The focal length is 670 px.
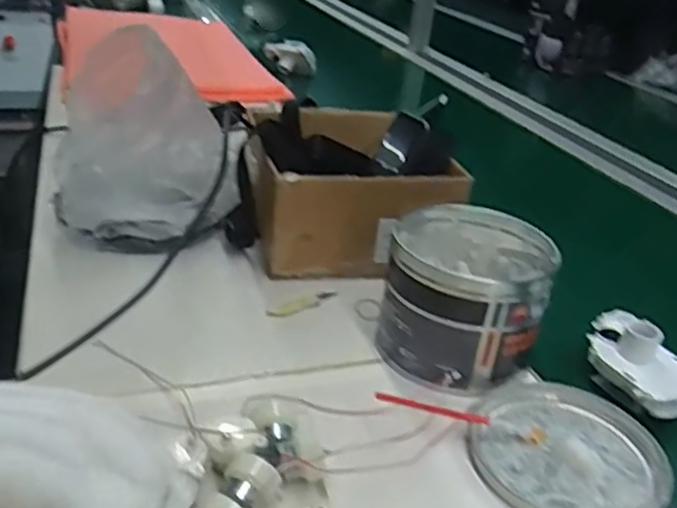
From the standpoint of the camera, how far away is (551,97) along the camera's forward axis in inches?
65.48

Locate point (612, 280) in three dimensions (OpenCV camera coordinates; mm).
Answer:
(416, 39, 1025)

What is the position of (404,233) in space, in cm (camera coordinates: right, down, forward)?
(5.5, -1.7, 56.6)

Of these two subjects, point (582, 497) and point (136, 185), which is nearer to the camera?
point (582, 497)

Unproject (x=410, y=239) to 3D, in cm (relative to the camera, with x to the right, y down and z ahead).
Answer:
(6.1, -1.2, 57.4)

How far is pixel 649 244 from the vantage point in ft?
3.220

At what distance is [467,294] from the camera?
48.9 cm

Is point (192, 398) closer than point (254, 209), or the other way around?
point (192, 398)

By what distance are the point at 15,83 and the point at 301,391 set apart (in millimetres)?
1294

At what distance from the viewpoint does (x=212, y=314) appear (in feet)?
1.897

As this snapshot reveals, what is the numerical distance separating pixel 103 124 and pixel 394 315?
0.301m

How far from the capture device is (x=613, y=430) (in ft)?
1.601

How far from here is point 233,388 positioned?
1.606 feet

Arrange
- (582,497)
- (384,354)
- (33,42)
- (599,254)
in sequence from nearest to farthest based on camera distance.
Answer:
(582,497) < (384,354) < (599,254) < (33,42)

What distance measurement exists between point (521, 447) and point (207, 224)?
1.175ft

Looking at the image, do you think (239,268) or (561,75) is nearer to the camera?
(239,268)

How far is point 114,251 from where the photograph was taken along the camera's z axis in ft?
2.126

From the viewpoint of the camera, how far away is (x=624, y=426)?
19.15 inches

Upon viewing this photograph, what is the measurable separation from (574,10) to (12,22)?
1356 millimetres

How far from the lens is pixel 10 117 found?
150.2 cm

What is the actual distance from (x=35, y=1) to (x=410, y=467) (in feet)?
5.719

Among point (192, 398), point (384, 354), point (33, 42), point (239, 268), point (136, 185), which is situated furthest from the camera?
point (33, 42)

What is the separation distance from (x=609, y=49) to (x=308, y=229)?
126.7 centimetres
